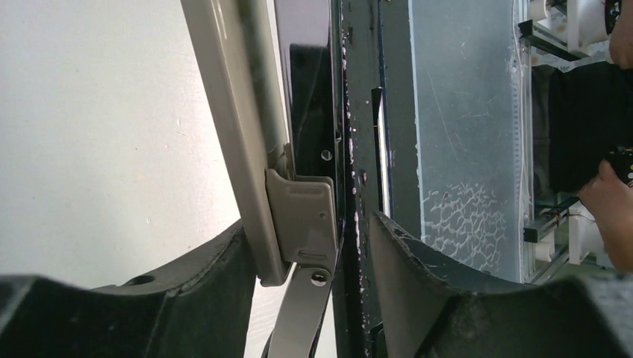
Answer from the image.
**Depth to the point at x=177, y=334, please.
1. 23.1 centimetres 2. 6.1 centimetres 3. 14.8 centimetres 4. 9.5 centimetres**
2

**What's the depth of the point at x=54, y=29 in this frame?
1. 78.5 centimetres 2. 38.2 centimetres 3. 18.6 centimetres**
3

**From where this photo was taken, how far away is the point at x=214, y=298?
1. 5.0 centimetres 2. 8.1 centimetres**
2

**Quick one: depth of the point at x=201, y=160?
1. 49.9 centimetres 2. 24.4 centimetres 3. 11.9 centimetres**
2

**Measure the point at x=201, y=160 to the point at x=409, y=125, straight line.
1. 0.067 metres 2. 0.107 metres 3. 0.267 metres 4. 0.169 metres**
3

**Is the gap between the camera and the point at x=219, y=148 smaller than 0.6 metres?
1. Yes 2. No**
1

